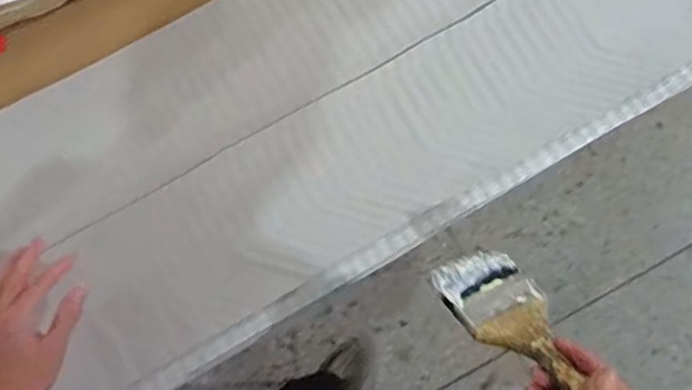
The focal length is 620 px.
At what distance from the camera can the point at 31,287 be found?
1.982ft

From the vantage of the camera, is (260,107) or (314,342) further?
(314,342)

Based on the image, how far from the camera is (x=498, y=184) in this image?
2.126 ft

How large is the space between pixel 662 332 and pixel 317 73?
1.024m

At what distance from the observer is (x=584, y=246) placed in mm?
1351

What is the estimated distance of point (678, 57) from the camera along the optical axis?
0.639 m

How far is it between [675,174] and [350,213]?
1.022 m

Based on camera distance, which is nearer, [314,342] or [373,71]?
[373,71]

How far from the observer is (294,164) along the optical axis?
0.688 m

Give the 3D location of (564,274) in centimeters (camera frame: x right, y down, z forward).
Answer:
(48.6, 17.3, 135.5)

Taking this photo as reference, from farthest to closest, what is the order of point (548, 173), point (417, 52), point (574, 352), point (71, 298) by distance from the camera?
point (548, 173), point (417, 52), point (71, 298), point (574, 352)

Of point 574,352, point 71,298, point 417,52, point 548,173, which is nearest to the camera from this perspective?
point 574,352

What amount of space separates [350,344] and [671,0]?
0.935 meters

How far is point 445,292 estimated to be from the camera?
19.32 inches

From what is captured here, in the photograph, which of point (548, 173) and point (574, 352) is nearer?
point (574, 352)

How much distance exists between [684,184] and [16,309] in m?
1.312

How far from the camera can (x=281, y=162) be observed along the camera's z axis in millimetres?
691

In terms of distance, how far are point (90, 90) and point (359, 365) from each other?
0.792 metres

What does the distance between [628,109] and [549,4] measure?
0.489 ft

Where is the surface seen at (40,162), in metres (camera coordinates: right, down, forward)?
(-0.342, -0.039, 0.740)

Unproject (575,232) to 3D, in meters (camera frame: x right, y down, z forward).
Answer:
(0.515, 0.082, 1.362)

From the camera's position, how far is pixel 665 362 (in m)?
1.287

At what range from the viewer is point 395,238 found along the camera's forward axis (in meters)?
0.658
